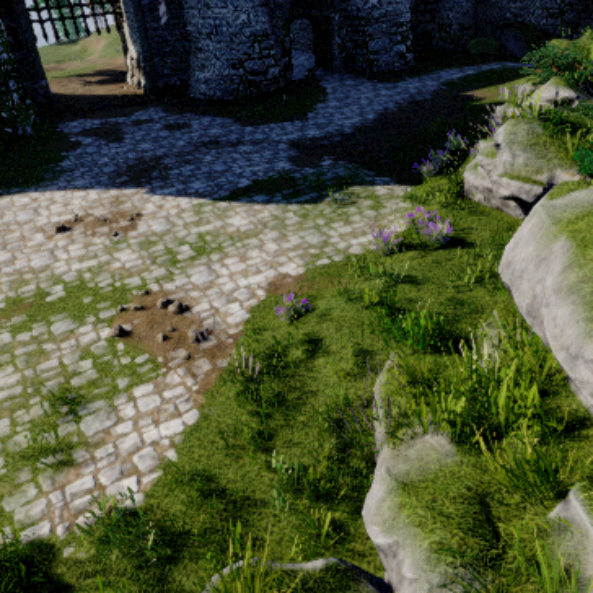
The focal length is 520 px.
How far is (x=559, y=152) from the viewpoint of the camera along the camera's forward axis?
988 centimetres

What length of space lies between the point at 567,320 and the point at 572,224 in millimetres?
1689

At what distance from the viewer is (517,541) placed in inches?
165

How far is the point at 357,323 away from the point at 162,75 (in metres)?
22.4

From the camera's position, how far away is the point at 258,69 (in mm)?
23759

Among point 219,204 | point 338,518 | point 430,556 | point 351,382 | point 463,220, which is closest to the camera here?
point 430,556

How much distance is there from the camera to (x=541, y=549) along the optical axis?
4324 millimetres

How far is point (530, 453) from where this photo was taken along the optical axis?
4.70 m

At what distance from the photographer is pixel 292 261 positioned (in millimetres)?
11234

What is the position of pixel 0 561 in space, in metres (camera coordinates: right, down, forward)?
(-3.48, 3.11, 6.40)

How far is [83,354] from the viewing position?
9225mm

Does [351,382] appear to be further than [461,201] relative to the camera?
No

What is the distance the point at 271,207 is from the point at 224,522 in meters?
8.84

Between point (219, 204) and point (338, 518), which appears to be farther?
point (219, 204)

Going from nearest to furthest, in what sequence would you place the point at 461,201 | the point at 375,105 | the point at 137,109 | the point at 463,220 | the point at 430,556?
the point at 430,556 < the point at 463,220 < the point at 461,201 < the point at 375,105 < the point at 137,109

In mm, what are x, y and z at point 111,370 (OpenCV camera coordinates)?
(-3062, 1212, 8825)

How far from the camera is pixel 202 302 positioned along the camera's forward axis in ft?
33.6

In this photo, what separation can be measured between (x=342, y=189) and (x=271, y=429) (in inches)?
327

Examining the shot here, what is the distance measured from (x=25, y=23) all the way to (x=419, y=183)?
18797 millimetres

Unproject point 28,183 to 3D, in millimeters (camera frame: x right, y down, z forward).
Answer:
(-8498, -3636, 16696)

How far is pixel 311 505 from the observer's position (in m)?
6.20

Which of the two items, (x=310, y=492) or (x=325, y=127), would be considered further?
(x=325, y=127)

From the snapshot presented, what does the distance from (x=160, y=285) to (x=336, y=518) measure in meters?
6.23
